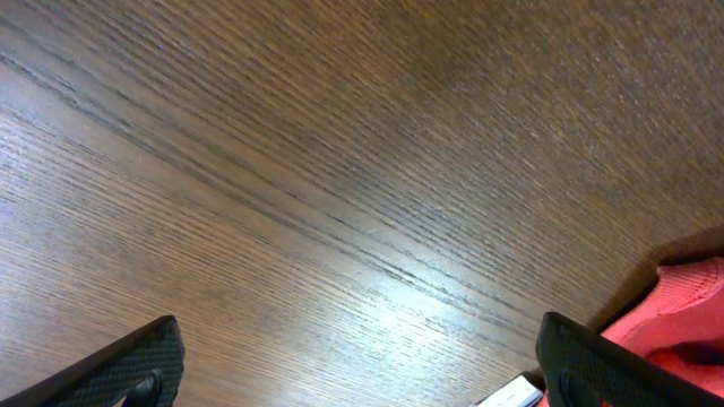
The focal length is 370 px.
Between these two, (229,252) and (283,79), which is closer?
(283,79)

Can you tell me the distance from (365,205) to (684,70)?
0.114 m

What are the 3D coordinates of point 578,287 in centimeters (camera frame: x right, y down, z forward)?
(9.6, 3.7, 16.3)

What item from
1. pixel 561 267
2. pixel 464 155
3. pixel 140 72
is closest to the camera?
pixel 140 72

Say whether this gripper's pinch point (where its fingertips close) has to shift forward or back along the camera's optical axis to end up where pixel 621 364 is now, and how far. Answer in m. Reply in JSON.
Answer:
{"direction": "back", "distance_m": 0.029}

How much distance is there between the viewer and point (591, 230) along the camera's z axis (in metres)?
0.147

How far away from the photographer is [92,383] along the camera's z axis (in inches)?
2.53

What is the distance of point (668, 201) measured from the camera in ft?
0.470

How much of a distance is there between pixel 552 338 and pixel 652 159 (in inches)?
3.52

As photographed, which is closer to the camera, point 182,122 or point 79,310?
point 182,122

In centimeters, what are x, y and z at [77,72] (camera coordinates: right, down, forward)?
(-8.1, -3.8, 10.4)

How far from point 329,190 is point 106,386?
81 millimetres

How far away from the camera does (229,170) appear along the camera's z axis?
122 mm

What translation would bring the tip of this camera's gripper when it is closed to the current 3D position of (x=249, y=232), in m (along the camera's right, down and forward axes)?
(-0.041, -0.024, 0.039)

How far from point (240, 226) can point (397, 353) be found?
0.096 metres

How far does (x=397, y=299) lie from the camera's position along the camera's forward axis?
156mm

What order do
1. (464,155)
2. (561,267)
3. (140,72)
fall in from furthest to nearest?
(561,267), (464,155), (140,72)

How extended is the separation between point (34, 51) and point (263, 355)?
13.6 cm

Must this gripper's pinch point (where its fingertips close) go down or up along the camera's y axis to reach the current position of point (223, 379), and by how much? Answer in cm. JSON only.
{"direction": "down", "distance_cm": 4.9}

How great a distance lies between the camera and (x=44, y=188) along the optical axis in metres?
0.119

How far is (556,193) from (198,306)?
147mm

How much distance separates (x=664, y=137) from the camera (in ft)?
0.425

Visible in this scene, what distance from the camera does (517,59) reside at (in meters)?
0.112

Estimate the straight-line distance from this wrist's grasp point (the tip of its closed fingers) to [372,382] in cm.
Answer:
10.3

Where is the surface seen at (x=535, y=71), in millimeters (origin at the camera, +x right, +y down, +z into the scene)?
(54, -42, 115)

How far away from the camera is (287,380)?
0.176 meters
